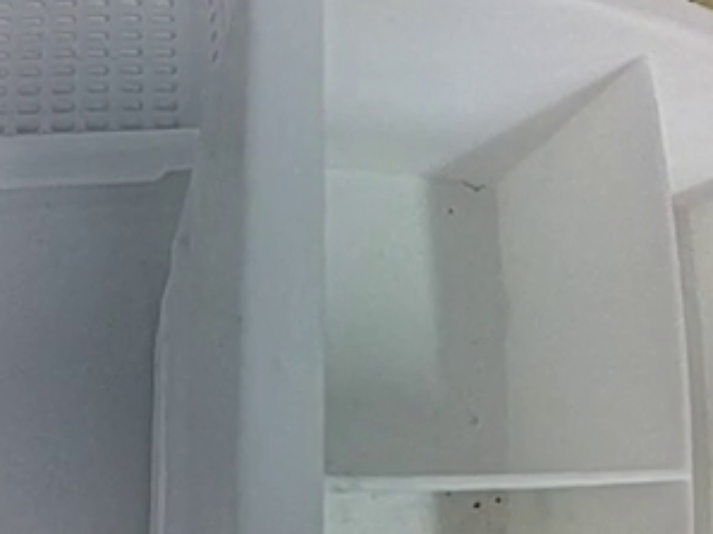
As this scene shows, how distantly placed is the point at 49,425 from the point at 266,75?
0.262 metres

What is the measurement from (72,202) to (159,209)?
0.038 m

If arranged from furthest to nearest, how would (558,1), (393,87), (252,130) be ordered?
1. (393,87)
2. (558,1)
3. (252,130)

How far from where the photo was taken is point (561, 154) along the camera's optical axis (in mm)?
149

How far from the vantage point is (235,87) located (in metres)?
0.099

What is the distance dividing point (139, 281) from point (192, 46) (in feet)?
0.377

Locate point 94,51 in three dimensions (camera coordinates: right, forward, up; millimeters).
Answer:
(-119, 355, 100)

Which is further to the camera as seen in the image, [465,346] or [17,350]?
[17,350]

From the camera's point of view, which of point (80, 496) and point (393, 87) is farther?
point (80, 496)

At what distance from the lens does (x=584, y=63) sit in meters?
0.126

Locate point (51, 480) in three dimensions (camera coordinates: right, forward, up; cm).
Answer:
(-12.2, 30.6, -8.6)

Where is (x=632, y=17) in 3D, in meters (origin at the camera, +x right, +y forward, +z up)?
(0.041, 0.114, 0.037)

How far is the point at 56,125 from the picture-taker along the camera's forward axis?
1.123ft

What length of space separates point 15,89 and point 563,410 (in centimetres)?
29.1

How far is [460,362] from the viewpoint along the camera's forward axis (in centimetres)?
16.6

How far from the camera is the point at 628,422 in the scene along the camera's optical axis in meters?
0.133

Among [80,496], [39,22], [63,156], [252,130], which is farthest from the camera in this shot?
[39,22]

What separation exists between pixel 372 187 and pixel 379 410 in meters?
0.044

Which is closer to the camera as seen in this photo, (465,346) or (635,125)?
(635,125)

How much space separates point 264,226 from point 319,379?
1.7 centimetres

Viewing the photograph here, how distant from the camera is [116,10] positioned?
0.364m

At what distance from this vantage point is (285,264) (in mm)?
86

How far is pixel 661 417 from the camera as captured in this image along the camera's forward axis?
12.5cm
